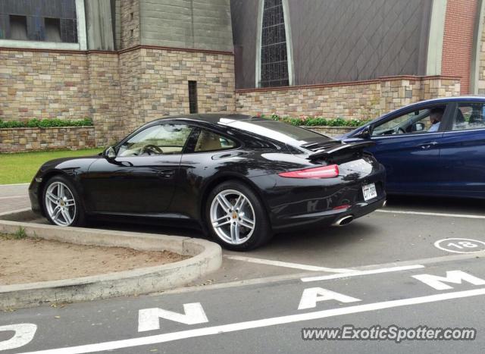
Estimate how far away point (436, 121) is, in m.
7.582
